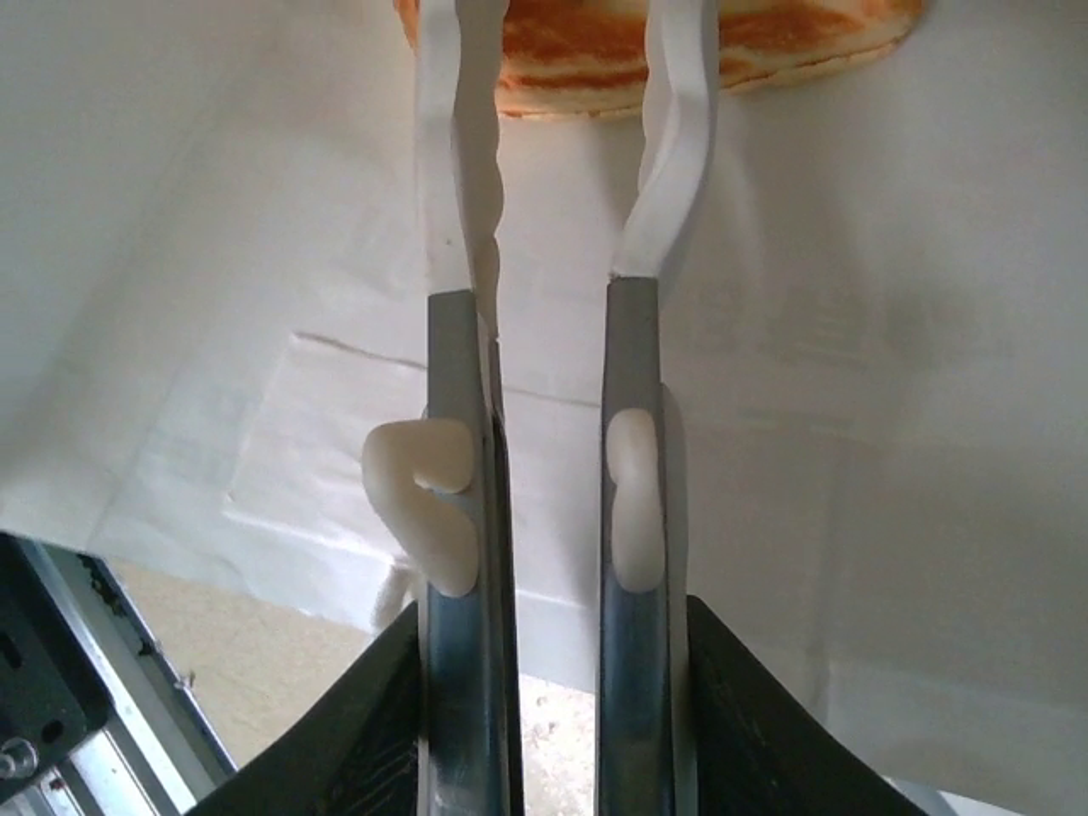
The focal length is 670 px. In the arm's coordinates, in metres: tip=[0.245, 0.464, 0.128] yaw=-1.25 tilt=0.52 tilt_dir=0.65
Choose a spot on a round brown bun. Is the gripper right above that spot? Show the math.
Round brown bun: at (572, 51)
Where the gripper would land: (554, 631)
Error right in the picture: about -0.010 m, ignoring height (the point only appears right of the landing spot because of the viewpoint)
Error up in the picture: about 0.131 m
Picture right, in the arm's axes = (cos(yaw), sin(yaw)) = (cos(-1.25), sin(-1.25)) = (0.315, -0.949)
Picture up, in the arm's axes = (-sin(yaw), cos(yaw)) = (0.949, 0.315)
Move = error right * picture right + error up * picture up = -0.010 * (0.315, -0.949) + 0.131 * (0.949, 0.315) = (0.121, 0.051) m
Goal = tip + move = (0.245, 0.464) + (0.121, 0.051) = (0.366, 0.515) m
Length of the move = sqrt(0.121^2 + 0.051^2) = 0.131 m
Lined up (within 0.02 m)? 0.131 >= 0.02, so no
